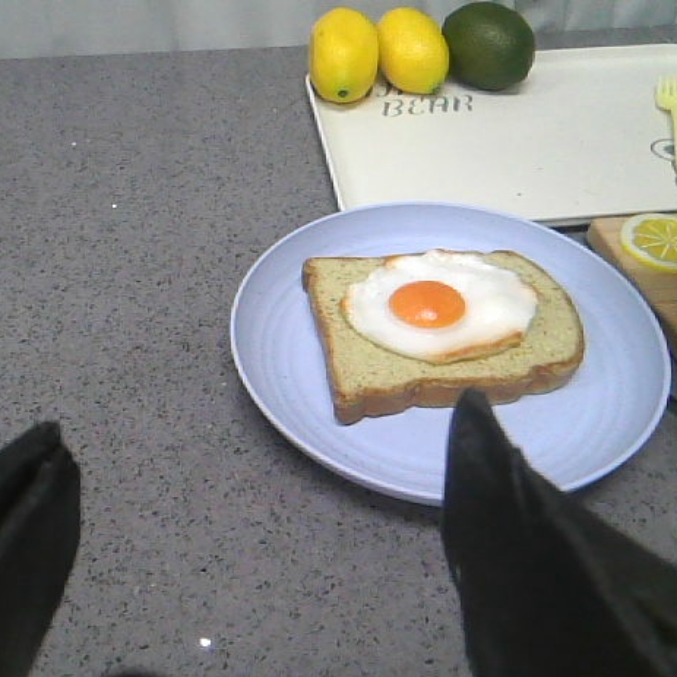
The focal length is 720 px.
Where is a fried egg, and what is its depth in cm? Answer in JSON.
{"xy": [439, 306], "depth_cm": 37.8}
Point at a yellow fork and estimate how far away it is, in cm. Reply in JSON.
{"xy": [673, 98], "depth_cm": 61.0}
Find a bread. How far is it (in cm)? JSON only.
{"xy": [373, 380], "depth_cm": 35.8}
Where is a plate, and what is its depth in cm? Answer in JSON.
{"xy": [578, 430], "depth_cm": 35.5}
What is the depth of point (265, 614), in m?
0.295
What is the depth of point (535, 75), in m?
0.664
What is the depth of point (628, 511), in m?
0.329
